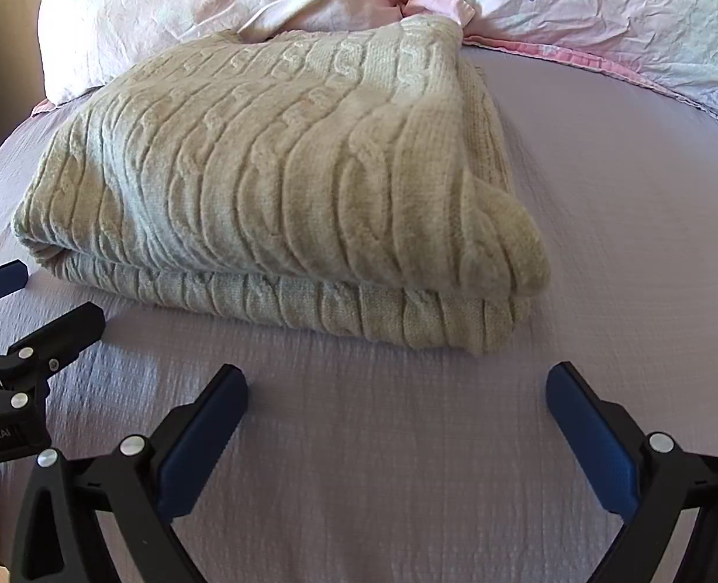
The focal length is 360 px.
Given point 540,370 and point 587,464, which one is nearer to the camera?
point 587,464

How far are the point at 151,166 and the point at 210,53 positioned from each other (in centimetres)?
11.3

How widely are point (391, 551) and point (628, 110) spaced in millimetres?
322

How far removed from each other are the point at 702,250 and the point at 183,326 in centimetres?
25.7

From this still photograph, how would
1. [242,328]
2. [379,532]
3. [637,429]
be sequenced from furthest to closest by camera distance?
[242,328] → [379,532] → [637,429]

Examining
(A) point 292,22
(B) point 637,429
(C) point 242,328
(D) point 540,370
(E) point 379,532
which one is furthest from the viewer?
(A) point 292,22

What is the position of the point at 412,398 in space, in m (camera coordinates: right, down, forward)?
(0.017, 0.035, 0.111)

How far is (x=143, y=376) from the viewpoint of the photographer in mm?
123

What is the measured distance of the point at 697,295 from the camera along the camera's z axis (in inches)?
4.45

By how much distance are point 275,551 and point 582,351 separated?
12.5cm

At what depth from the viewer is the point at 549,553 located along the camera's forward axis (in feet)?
0.25

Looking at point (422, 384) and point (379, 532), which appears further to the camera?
point (422, 384)

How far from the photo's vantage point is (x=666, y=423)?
8.9cm

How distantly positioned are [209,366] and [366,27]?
0.29 m

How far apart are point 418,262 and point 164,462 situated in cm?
7.5

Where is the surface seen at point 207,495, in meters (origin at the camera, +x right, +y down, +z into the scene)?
(-0.052, 0.068, 0.098)

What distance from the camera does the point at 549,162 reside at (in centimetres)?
16.4

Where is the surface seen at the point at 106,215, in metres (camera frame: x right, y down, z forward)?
(-0.094, -0.026, 0.106)

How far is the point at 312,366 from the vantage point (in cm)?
12.0

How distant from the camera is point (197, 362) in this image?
124mm

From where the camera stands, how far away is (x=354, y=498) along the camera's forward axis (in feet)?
0.32

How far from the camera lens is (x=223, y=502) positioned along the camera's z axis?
97 millimetres

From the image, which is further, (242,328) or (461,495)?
(242,328)
